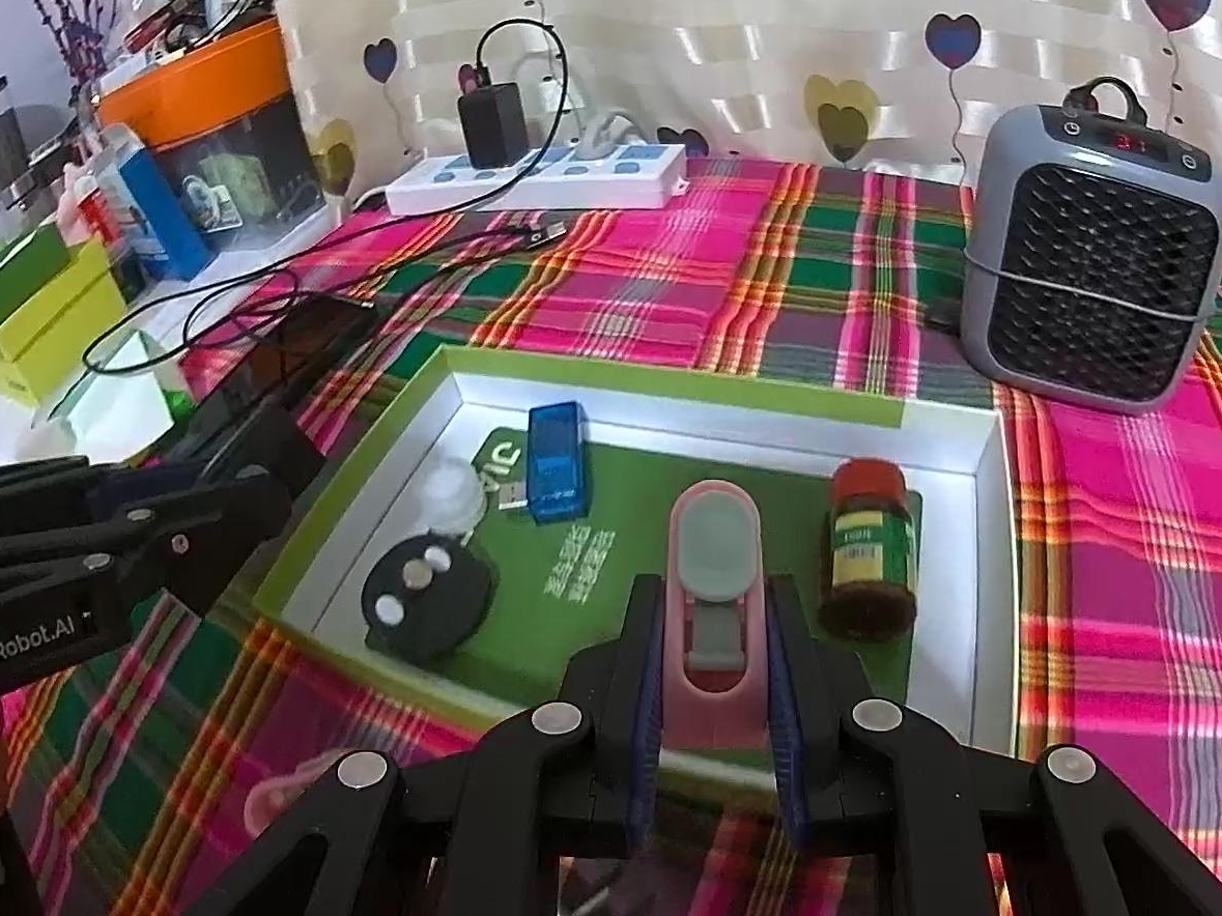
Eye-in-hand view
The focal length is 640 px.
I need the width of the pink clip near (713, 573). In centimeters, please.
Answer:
1.8 cm
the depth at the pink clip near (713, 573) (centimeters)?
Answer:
11.2 cm
